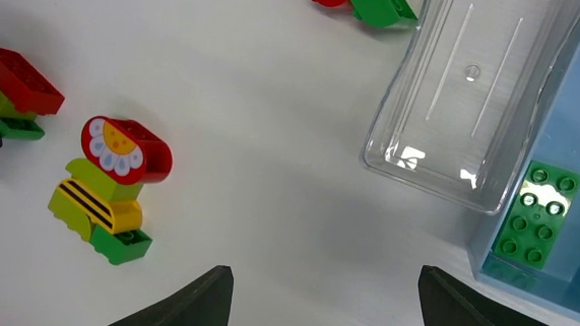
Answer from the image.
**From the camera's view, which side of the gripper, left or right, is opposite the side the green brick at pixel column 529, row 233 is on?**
left

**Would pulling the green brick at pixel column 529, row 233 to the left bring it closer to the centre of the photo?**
yes

